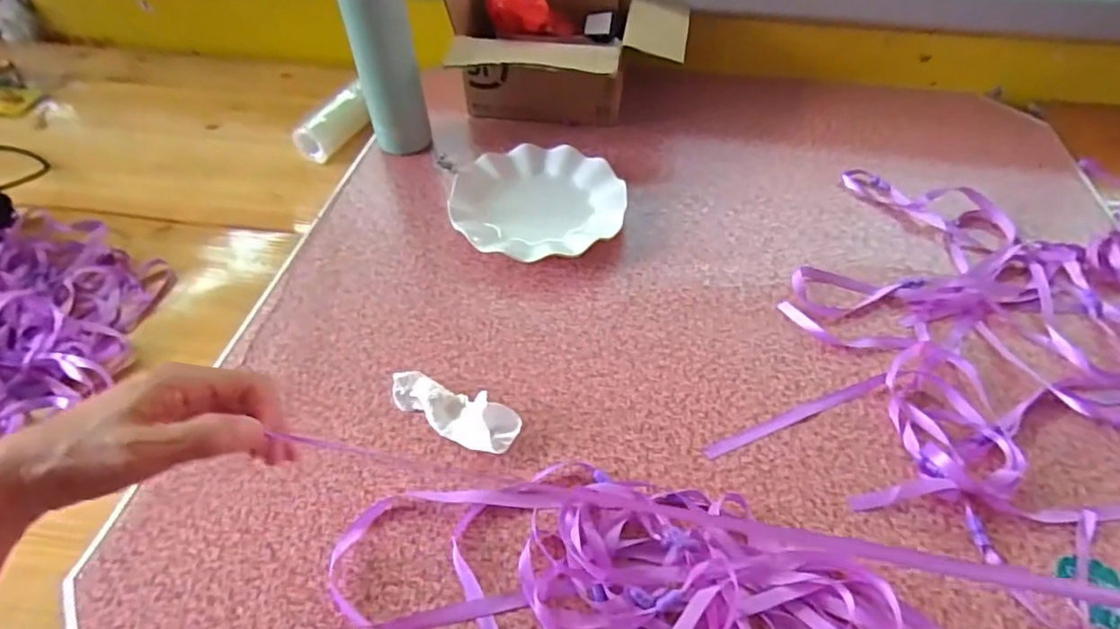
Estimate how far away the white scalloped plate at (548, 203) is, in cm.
62.6
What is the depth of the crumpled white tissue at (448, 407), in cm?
46.2
